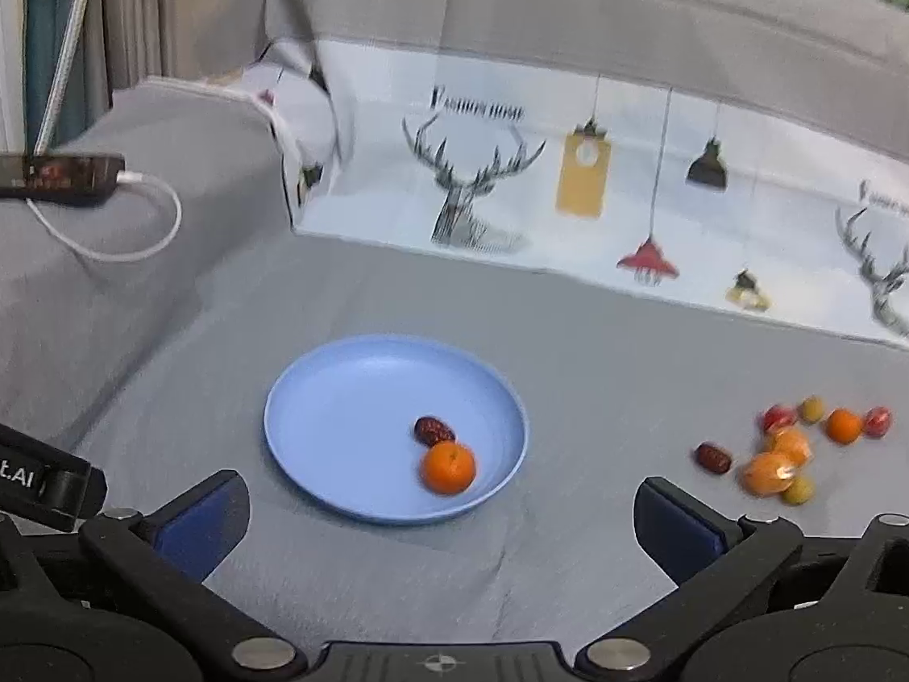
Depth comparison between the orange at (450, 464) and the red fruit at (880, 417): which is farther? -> The red fruit
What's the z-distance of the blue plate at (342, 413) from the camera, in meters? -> Approximately 0.473 meters
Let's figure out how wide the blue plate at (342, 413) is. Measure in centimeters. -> Approximately 19.9 centimeters
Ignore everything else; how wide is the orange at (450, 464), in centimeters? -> Approximately 3.8 centimeters
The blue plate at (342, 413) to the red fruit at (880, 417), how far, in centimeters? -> Approximately 52.6 centimeters
